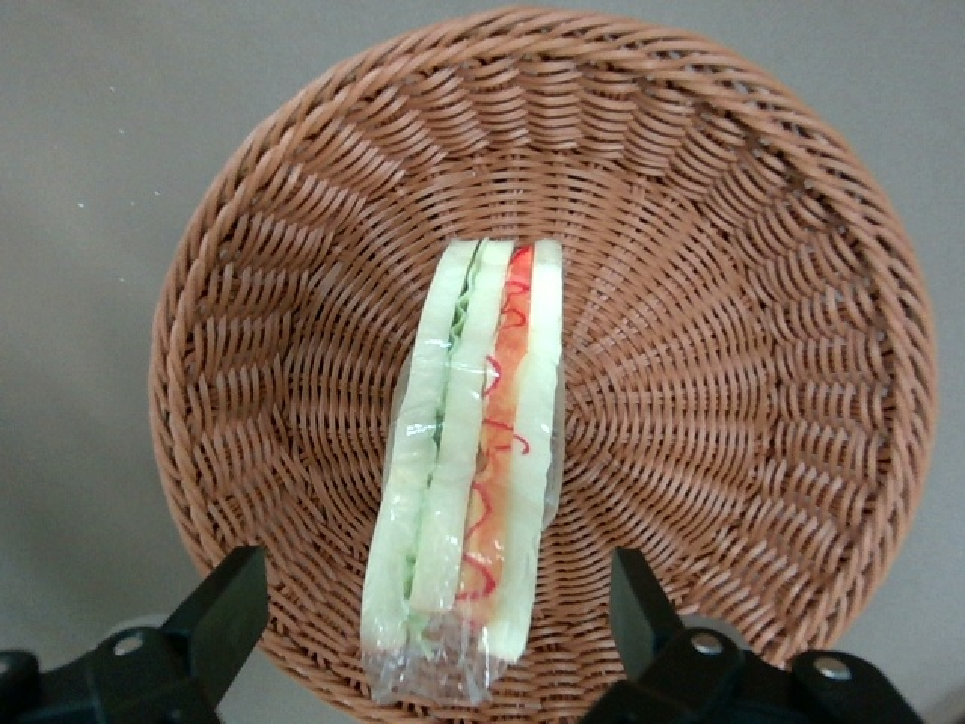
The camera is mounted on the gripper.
> How far does the sandwich seen at (469, 483) sit from the gripper fingertips? Round it.
About 2 cm.
